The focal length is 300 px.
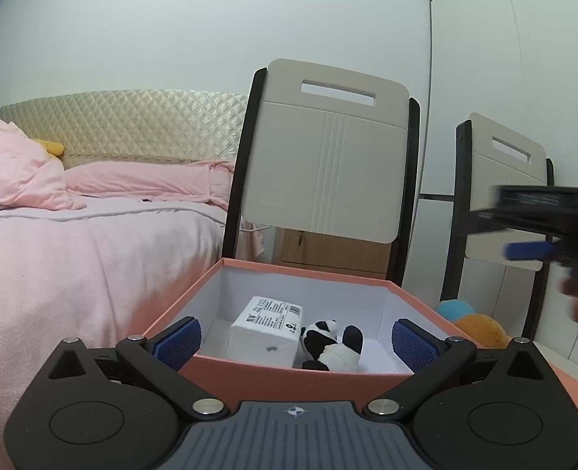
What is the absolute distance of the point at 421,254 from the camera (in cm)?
136.3

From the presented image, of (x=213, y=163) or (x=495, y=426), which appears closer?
(x=495, y=426)

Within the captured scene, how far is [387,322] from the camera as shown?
483mm

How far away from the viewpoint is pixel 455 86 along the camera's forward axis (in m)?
1.11

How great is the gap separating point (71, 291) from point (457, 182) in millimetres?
668

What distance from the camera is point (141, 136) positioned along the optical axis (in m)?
1.18

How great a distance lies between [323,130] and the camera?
1.745 ft

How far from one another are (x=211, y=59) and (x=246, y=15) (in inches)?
12.97

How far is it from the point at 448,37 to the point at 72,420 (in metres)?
1.77

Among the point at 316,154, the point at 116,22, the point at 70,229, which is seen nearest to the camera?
the point at 70,229

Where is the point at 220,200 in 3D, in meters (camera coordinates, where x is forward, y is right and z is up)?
(0.874, -0.204, 0.104)

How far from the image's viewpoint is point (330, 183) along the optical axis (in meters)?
0.53

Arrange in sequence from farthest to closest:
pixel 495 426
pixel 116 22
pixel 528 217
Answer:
pixel 116 22, pixel 528 217, pixel 495 426

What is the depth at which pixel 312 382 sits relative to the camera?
17.9 centimetres

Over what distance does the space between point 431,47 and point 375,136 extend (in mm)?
1358

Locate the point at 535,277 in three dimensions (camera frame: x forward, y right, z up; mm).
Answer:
(578, 647, -103)

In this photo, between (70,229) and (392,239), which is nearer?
(70,229)

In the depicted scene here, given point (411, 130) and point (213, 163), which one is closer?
point (411, 130)

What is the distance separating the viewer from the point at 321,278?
19.78 inches

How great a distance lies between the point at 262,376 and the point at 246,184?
399 millimetres

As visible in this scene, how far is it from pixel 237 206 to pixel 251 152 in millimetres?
103

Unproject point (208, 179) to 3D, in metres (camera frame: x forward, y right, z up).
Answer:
(0.924, -0.258, 0.179)

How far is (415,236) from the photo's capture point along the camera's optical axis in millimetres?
1442
